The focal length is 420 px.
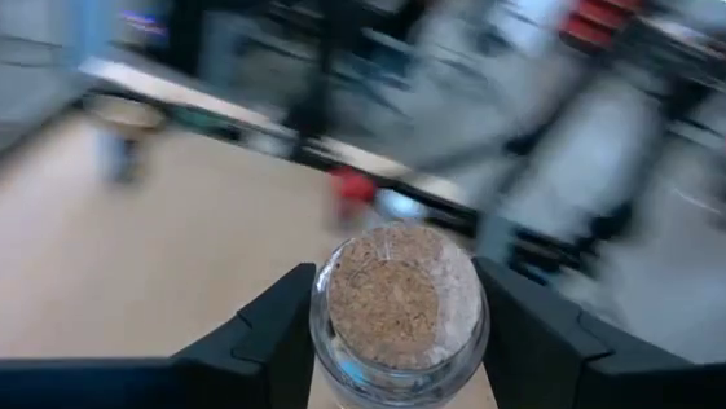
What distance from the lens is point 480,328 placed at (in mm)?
89

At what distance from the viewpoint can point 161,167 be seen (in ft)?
2.064

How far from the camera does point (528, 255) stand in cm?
82.1

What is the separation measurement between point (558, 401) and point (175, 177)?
643 millimetres

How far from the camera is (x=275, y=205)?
663 mm

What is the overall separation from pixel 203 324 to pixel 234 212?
192 mm

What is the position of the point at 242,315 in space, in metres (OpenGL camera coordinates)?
(-0.021, -0.020, -0.074)

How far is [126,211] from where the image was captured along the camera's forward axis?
54.5cm

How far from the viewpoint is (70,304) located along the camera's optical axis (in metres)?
0.429

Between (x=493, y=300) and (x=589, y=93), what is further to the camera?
(x=589, y=93)

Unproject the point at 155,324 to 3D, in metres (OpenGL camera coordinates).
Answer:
(-0.225, -0.130, -0.449)

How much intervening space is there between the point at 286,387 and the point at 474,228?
76.2 cm

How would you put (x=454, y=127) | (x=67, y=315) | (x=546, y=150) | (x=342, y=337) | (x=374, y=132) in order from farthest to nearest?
(x=454, y=127) > (x=374, y=132) > (x=546, y=150) > (x=67, y=315) > (x=342, y=337)

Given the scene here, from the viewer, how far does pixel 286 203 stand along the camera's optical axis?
2.219ft

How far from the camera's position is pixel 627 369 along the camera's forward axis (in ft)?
0.182

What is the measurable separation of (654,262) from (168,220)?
1863 mm

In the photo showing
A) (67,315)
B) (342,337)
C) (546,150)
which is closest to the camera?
(342,337)

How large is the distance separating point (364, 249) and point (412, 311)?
1.7cm

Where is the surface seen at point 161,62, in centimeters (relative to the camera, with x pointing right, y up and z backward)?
(-114.4, 80.2, -234.1)

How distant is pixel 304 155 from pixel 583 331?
699mm

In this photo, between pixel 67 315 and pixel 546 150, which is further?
pixel 546 150

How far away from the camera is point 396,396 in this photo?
0.084 meters

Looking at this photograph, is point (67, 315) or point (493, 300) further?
point (67, 315)
